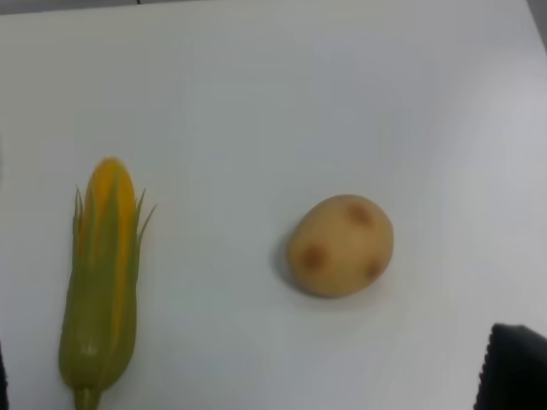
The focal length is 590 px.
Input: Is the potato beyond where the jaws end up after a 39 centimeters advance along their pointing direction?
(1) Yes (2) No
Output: 2
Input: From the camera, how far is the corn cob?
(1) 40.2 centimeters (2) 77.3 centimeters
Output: 1
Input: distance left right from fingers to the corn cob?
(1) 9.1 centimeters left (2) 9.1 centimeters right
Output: 1
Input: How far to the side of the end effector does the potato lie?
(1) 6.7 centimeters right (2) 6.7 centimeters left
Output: 1
